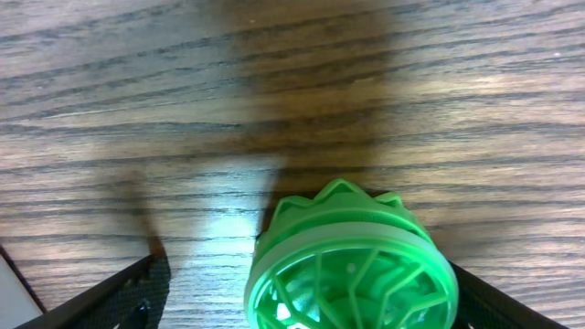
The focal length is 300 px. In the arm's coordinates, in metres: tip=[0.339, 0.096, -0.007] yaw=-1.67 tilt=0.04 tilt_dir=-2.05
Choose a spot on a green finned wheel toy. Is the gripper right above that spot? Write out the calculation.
Green finned wheel toy: pixel (352, 270)
Going straight down, the gripper lands at: (289, 272)
Offset right in the picture ≈ 0.015 m
Offset up in the picture ≈ 0.019 m
Picture right, in the arm's axes = (cos(yaw), sin(yaw)) = (cos(-1.67), sin(-1.67)) = (-0.099, -0.995)
Picture up, in the arm's axes = (-sin(yaw), cos(yaw)) = (0.995, -0.099)
Move = offset right * picture right + offset up * picture up = 0.015 * (-0.099, -0.995) + 0.019 * (0.995, -0.099) = (0.017, -0.017) m
Target = tip + move = (0.339, 0.096) + (0.017, -0.017) = (0.356, 0.079) m
Length of the move = sqrt(0.017^2 + (-0.017)^2) = 0.024 m
Lined up (within 0.02 m)? 0.024 >= 0.02, so no
